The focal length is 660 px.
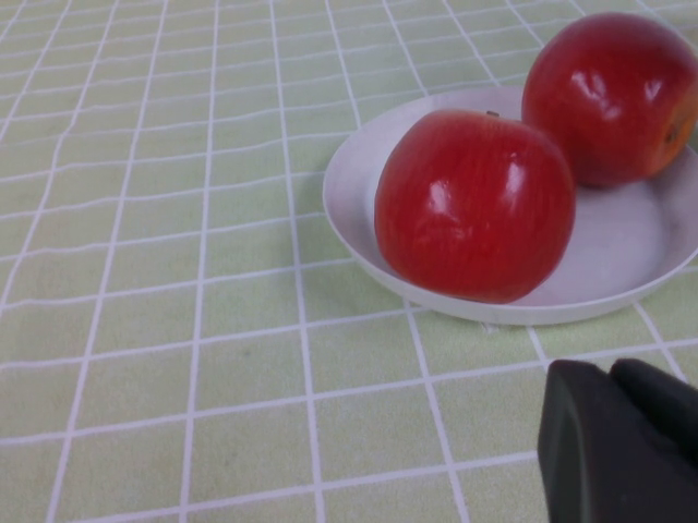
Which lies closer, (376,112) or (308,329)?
(308,329)

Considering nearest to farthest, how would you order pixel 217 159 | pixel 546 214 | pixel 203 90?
pixel 546 214, pixel 217 159, pixel 203 90

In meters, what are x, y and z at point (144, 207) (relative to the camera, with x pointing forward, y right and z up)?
(0.373, -0.113, 0.035)

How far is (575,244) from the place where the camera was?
1.022 ft

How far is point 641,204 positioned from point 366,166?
14.1cm

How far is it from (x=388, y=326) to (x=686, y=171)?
16.7 cm

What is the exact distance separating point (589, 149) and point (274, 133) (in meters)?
0.196

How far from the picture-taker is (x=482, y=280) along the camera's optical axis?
0.829 feet

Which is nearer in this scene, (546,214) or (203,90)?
(546,214)

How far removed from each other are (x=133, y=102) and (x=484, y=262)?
12.63 inches

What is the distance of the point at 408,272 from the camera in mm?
266

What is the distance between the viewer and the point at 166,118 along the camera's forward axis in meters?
0.448

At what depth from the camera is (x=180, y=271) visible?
0.328 m

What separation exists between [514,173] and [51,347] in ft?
0.700

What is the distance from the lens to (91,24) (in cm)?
58.7

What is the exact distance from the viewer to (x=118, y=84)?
1.620 ft

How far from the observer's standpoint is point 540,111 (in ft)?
1.041

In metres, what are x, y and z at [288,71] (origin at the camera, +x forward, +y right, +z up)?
(0.484, -0.041, 0.146)

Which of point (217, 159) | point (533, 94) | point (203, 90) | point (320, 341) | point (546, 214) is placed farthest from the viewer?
point (203, 90)

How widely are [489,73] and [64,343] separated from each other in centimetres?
31.9

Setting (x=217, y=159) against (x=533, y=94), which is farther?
(x=217, y=159)

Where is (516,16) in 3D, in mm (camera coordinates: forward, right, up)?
(514, 133, 197)

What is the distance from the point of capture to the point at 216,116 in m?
0.444
